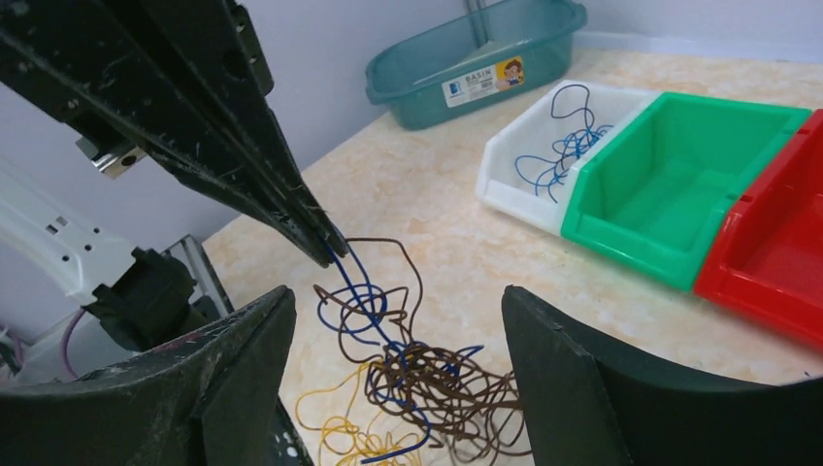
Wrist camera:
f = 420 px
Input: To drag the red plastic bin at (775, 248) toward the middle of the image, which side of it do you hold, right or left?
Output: left
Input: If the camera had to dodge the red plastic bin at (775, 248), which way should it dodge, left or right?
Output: left
